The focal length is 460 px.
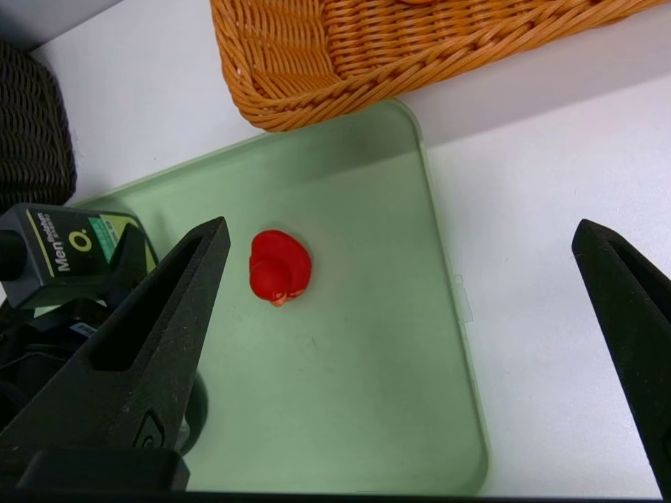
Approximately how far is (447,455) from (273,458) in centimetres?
13.1

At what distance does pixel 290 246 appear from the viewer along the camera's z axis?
31.5cm

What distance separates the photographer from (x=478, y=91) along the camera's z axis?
0.29 metres

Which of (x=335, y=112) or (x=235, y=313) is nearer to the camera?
(x=335, y=112)

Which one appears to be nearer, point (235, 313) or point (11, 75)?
point (235, 313)

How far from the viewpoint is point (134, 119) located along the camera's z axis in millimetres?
407

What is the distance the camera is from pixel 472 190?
289 millimetres

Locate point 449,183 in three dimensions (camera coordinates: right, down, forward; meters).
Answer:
(0.075, -0.045, 0.294)

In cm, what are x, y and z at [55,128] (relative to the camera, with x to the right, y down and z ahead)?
(-25.3, -11.2, 42.4)

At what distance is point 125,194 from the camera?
0.41m

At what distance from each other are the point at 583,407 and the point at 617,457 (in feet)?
0.11

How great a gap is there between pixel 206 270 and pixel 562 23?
0.18 metres

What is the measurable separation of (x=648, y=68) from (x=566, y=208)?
9.1 cm

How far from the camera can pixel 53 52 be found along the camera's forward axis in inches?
17.77

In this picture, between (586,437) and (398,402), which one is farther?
(398,402)

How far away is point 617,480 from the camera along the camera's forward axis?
25.0 cm

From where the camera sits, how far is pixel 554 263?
0.878 ft

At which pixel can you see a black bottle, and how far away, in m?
[49,254], 0.303 m
